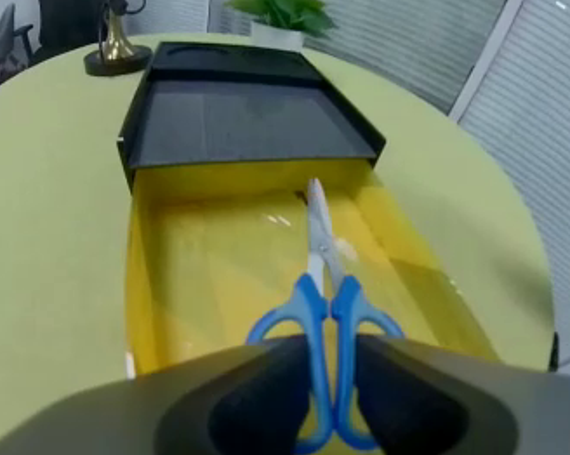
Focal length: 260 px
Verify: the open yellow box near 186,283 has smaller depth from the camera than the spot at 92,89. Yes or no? Yes.
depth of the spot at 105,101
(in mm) Approximately 330 millimeters.
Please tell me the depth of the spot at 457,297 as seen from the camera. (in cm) Approximately 15.9 centimeters.
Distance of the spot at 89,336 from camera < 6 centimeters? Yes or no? No.
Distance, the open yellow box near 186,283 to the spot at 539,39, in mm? Approximately 856 millimeters.
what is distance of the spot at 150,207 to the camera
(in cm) Approximately 20.1 centimeters.
